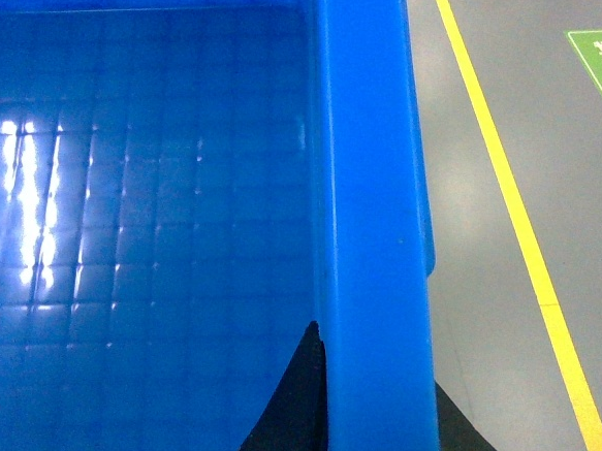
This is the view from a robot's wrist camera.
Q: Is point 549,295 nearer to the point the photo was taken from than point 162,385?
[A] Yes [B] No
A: B
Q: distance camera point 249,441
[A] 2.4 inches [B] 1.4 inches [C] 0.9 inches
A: A
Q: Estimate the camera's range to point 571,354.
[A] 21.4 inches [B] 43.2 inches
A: B
